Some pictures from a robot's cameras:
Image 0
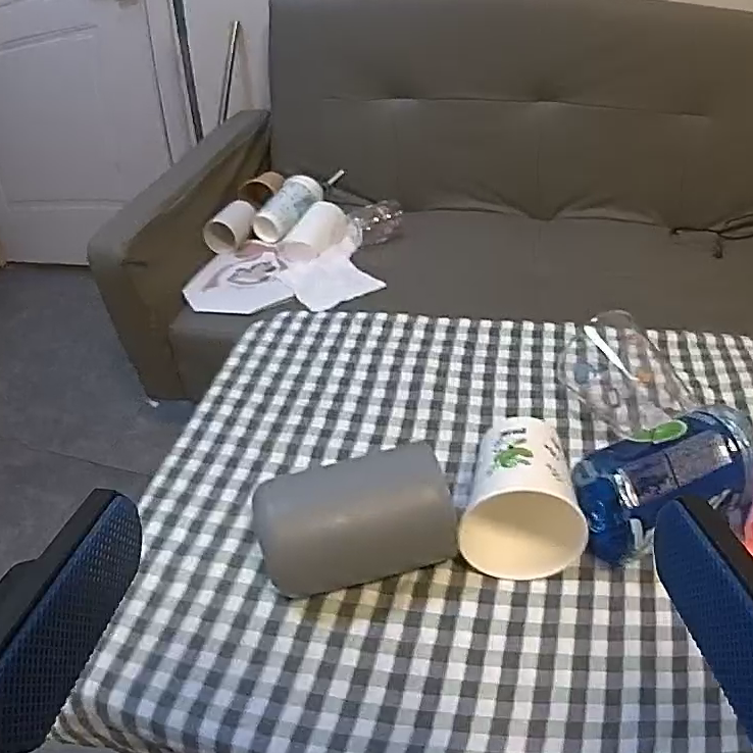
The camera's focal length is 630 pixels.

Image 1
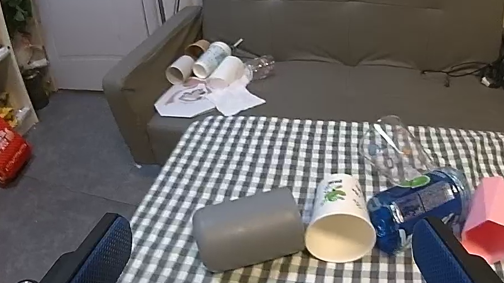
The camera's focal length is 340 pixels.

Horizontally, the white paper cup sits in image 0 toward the right.
